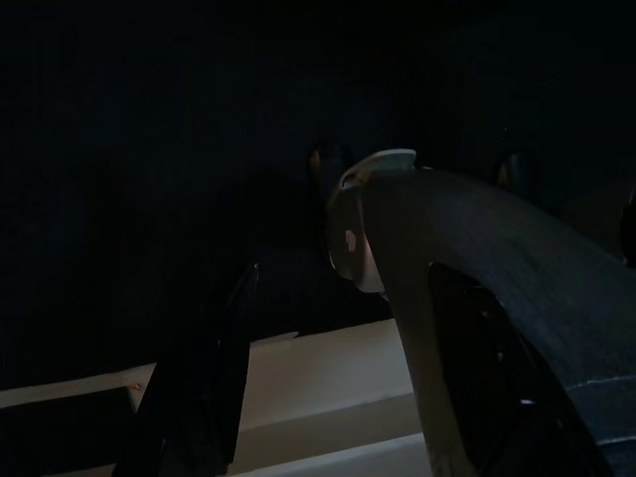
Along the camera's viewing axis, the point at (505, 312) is 8.4 centimetres out.
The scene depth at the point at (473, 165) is 60.9 centimetres.
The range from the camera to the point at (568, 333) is 10.4 centimetres.
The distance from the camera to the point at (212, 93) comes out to 54.7 centimetres.
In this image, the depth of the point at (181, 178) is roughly 57.1 centimetres.
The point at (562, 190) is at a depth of 63.8 centimetres.
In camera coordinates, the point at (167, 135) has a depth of 55.6 centimetres.
